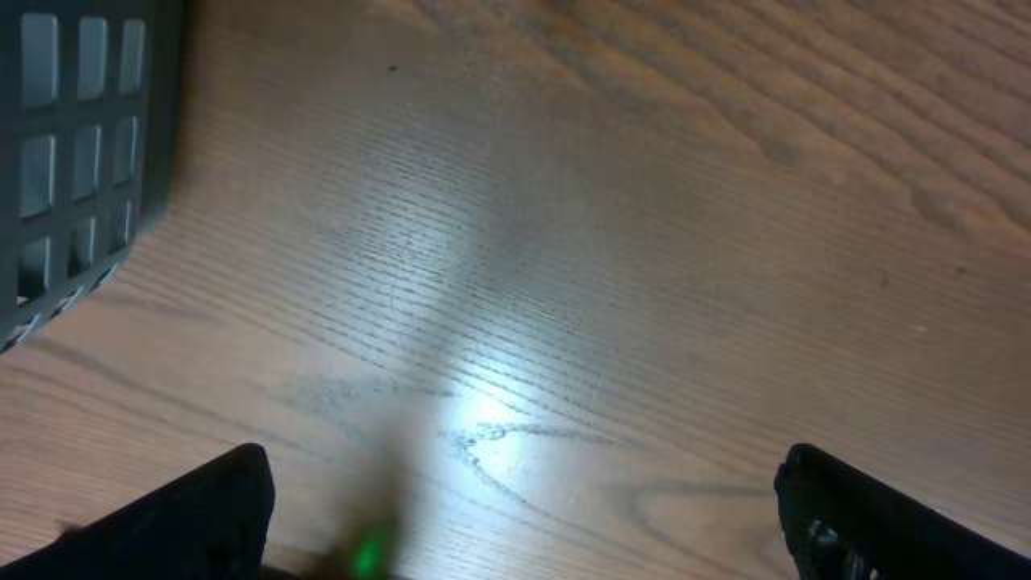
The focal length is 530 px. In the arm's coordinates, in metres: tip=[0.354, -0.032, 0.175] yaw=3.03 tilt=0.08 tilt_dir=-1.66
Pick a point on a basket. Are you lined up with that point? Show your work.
Basket: at (81, 131)
Where the gripper would land: (519, 224)
Offset right in the picture: about -0.151 m
Offset up in the picture: about 0.052 m
Picture right, in the arm's axes = (cos(yaw), sin(yaw)) = (cos(3.03), sin(3.03)) = (-0.994, 0.111)
Picture up, in the arm's axes = (-sin(yaw), cos(yaw)) = (-0.111, -0.994)
Move = offset right * picture right + offset up * picture up = -0.151 * (-0.994, 0.111) + 0.052 * (-0.111, -0.994) = (0.144, -0.068) m
Target = tip + move = (0.354, -0.032) + (0.144, -0.068) = (0.498, -0.100) m
Length of the move = sqrt(0.144^2 + (-0.068)^2) = 0.159 m
Lined up (within 0.02 m)? 0.159 >= 0.02, so no
